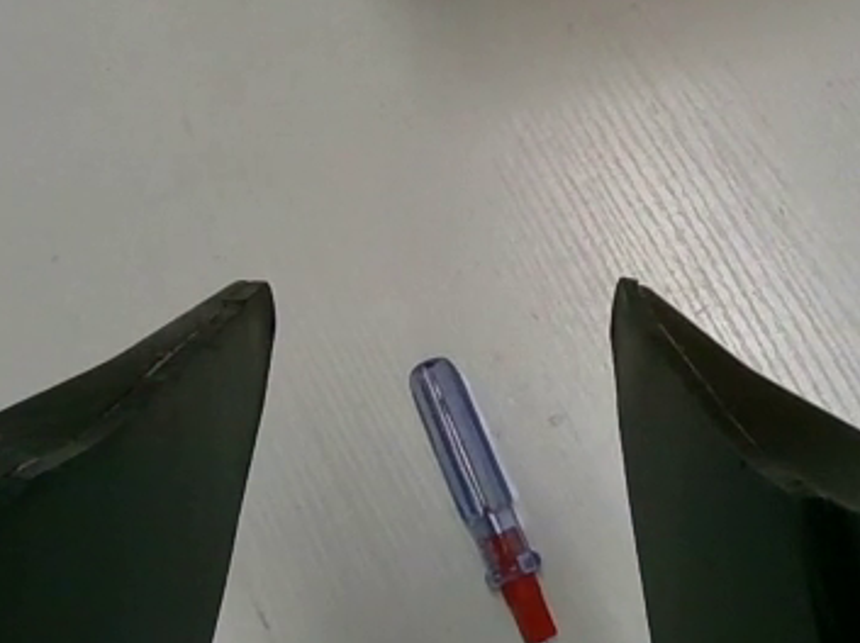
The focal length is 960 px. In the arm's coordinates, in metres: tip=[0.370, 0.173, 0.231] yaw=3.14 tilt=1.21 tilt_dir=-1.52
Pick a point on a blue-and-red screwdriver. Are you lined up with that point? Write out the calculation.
Blue-and-red screwdriver: pixel (481, 505)
Going straight down, the gripper lands at: (541, 428)
Error right in the image ~ -0.021 m
Error up in the image ~ -0.027 m
Image right, in the arm's axes = (cos(yaw), sin(yaw)) = (cos(3.14), sin(3.14)) = (-1.000, 0.002)
Image up, in the arm's axes = (-sin(yaw), cos(yaw)) = (-0.002, -1.000)
Move = error right * image right + error up * image up = -0.021 * (-1.000, 0.002) + (-0.027) * (-0.002, -1.000) = (0.021, 0.027) m
New position = tip + move = (0.370, 0.173) + (0.021, 0.027) = (0.391, 0.200) m
Distance to move = sqrt(0.021**2 + 0.027**2) = 0.034 m
Lined up (within 0.02 m)? 0.034 >= 0.02, so no
